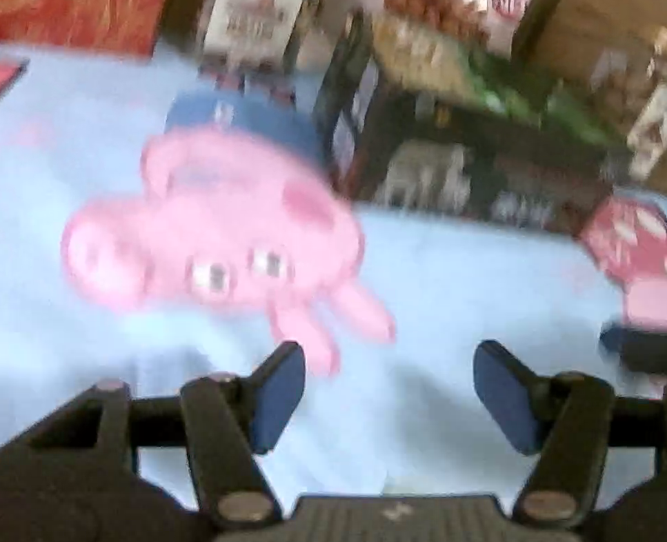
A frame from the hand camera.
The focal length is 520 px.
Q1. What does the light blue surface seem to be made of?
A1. Printed fabric

Q2. Check which of the spot at <453, 166> and the spot at <660, 96> is farther from the camera.
A2. the spot at <660, 96>

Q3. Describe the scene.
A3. A dark gripper with two open fingers is over a light blue cloth printed with a pink cartoon pig. Several boxes and packages, including a dark one with a green and tan top, sit along the far side. Nothing is between the gripper's fingers.

Q4. From this vantage point, how far off is the spot at <50, 434>?
A4. 0.077 m

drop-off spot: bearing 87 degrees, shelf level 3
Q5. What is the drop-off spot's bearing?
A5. 87 degrees

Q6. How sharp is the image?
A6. The image is soft and blurry, especially on the packages and the printed cloth.

